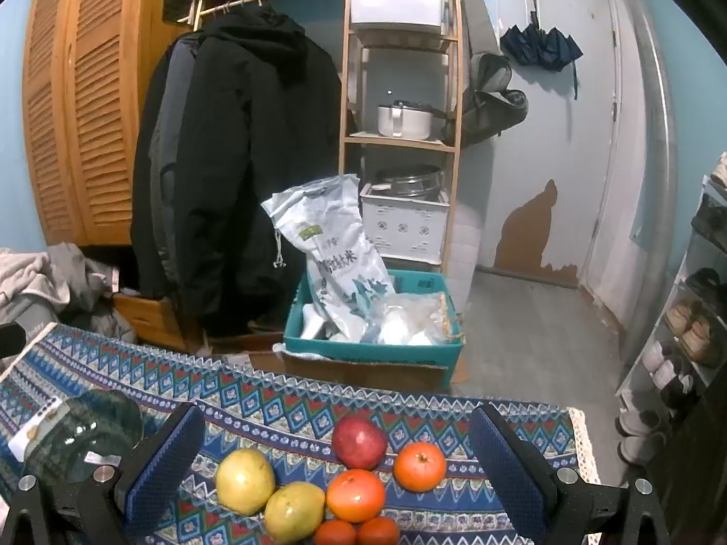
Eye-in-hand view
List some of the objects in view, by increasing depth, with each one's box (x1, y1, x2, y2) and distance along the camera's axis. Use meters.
yellow pear: [264, 482, 325, 545]; 0.277 m
orange fruit: [326, 469, 385, 523]; 0.300 m
yellow pear: [215, 449, 276, 516]; 0.301 m
orange fruit: [393, 442, 446, 492]; 0.329 m
black jacket: [175, 6, 340, 333]; 0.566 m
teal plastic bin: [284, 270, 463, 386]; 0.589 m
white plastic bag: [262, 174, 394, 342]; 0.637 m
white electric pot: [378, 101, 435, 140]; 0.669 m
white storage basket: [361, 184, 449, 265]; 0.765 m

